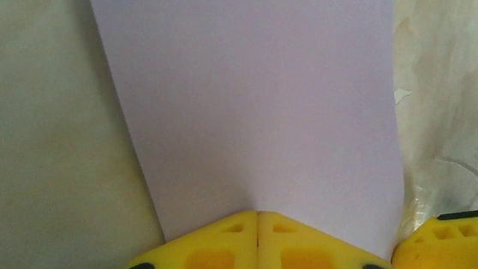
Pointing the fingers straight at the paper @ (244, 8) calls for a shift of 0.3 centimeters left and 5.8 centimeters up.
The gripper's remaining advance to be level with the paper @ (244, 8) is 0.9 centimeters.
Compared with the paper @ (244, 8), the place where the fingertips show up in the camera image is lower.
